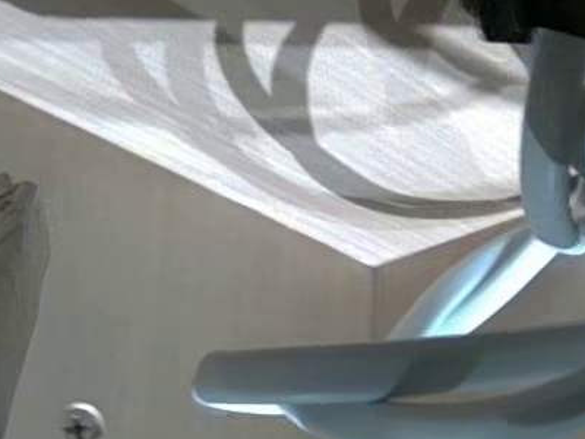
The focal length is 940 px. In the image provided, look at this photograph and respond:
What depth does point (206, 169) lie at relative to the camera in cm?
17.8

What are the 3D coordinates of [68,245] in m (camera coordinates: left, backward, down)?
(0.038, -0.160, 0.005)

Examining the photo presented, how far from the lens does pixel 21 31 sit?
14.5 centimetres

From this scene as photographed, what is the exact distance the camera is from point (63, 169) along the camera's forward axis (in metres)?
0.16

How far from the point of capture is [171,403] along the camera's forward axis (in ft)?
0.55

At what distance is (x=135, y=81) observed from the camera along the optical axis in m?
0.15

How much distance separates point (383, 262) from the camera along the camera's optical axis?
211mm

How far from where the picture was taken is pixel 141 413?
0.534 ft

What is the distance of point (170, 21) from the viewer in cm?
14.1

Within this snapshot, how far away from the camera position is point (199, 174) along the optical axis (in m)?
0.18
